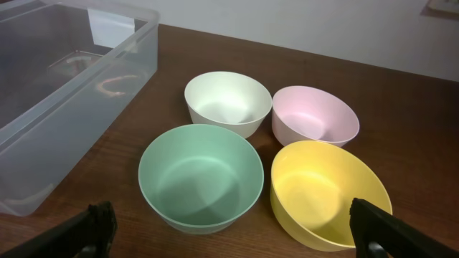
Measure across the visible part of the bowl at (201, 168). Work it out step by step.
Actual size ≈ 11.5 cm
Edge pixels: (166, 132), (235, 219)
Apparent size = sqrt((235 - 166)^2 + (219 - 132)^2) = 111 px
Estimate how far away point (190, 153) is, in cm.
27.9
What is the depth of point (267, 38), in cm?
57.7
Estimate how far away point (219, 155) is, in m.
0.28
